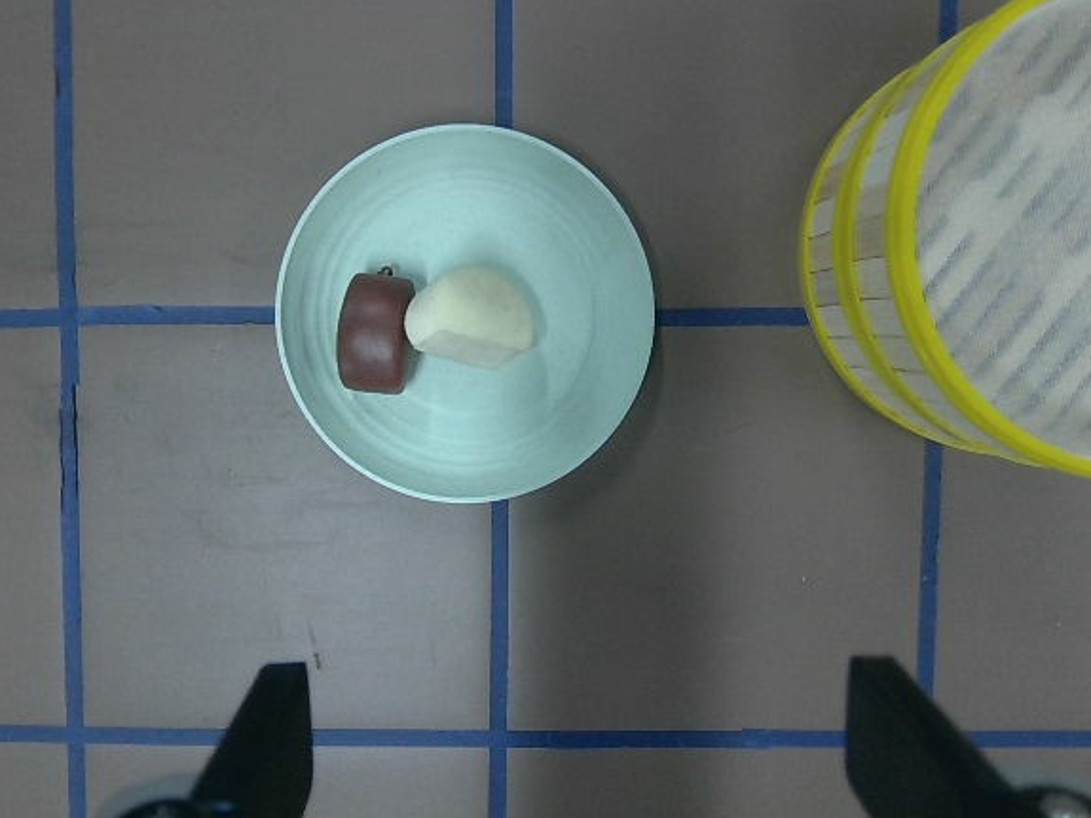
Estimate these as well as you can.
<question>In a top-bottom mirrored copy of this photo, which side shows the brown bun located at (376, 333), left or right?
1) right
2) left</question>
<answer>2</answer>
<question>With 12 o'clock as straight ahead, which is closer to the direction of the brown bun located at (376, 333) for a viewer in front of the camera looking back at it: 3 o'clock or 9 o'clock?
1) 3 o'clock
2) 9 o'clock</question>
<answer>1</answer>
